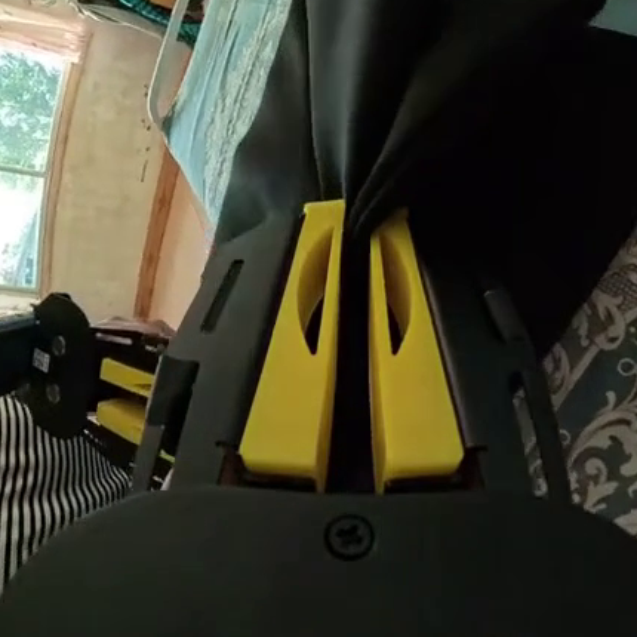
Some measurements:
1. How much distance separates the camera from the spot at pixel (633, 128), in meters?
The spot at pixel (633, 128) sits about 0.185 meters away.
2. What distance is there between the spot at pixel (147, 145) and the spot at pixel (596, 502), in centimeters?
390.0 centimeters
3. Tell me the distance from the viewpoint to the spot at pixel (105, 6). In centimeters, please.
Looks like 207.1 centimeters.
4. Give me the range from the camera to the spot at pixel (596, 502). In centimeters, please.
Looks like 23.1 centimeters.
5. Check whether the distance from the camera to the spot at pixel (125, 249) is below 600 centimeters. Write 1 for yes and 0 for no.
1
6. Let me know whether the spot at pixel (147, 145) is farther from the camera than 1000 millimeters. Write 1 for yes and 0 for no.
1
